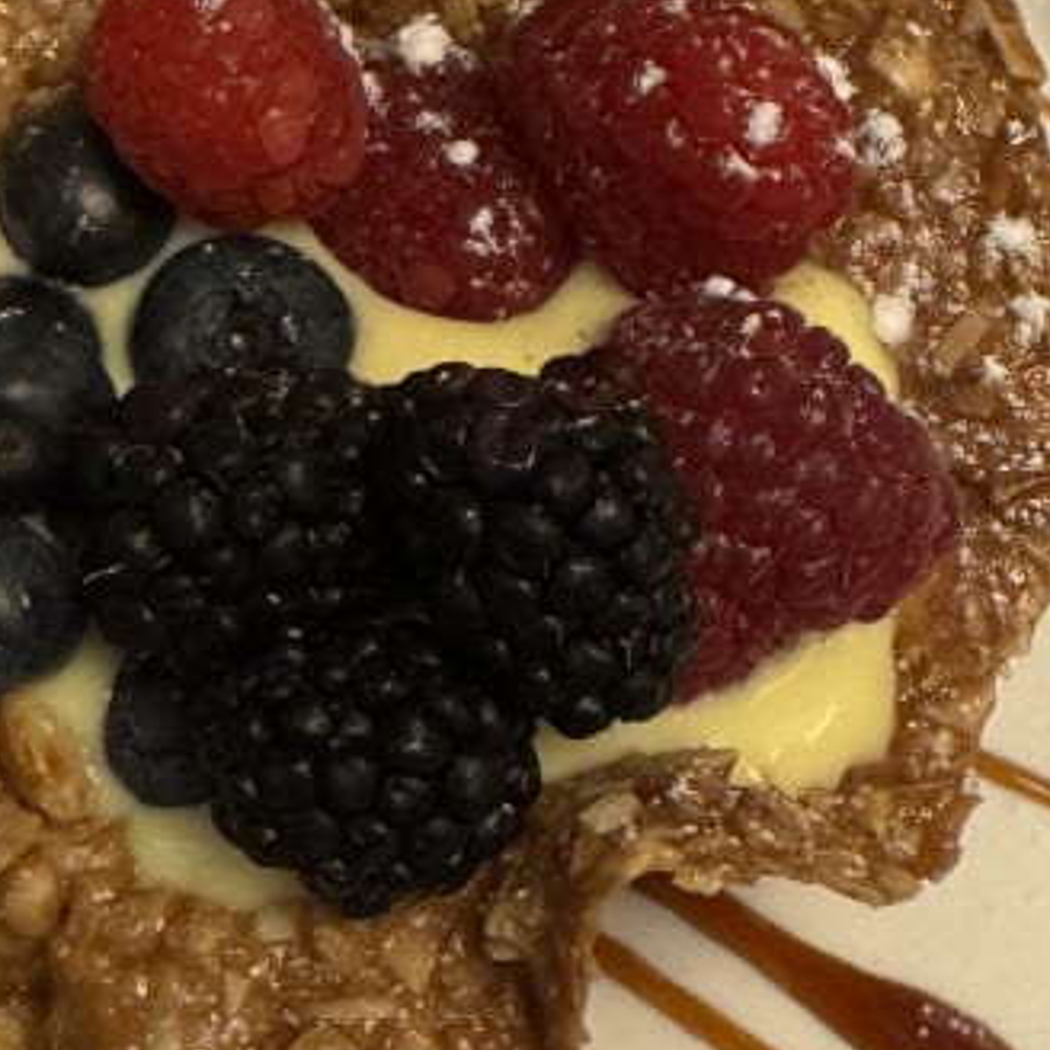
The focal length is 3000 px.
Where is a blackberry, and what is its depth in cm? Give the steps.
Position in the image: (542, 536)
Endpoints: (446, 363), (645, 712)
Apparent size = √((645 − 446)² + (712 − 363)²) = 402 px
Physical size ≈ 2.6 cm
Depth = focal length × physical size ÷ apparent size = 3000 × 2.6 ÷ 402 = 19.4 cm
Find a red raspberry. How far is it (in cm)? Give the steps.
Position in the image: (782, 472)
Endpoints: (696, 289), (849, 619)
Apparent size = √((849 − 696)² + (619 − 289)²) = 364 px
Physical size ≈ 2.5 cm
Depth = focal length × physical size ÷ apparent size = 3000 × 2.5 ÷ 364 = 20.6 cm
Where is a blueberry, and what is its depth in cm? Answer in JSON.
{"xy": [11, 388], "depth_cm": 21.0}
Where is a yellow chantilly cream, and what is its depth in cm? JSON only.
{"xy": [392, 340], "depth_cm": 22.4}
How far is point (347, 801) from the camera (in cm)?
19.1
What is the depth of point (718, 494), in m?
0.21
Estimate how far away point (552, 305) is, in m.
0.23
